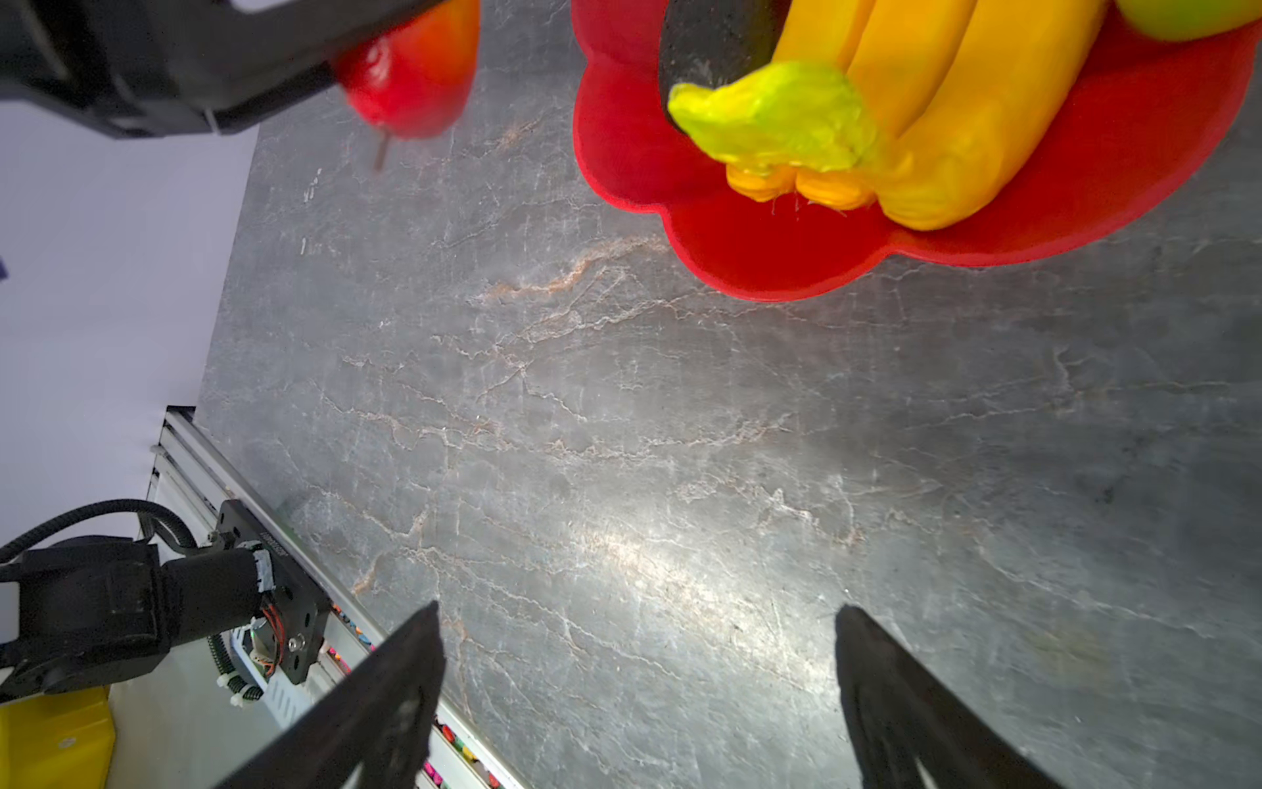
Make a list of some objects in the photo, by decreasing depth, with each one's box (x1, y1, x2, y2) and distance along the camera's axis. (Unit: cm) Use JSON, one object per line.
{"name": "dark avocado", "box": [658, 0, 789, 112], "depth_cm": 17.8}
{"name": "yellow banana bunch", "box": [669, 0, 1108, 230], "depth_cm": 14.2}
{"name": "red plastic bowl", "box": [572, 0, 1262, 301], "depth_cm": 12.6}

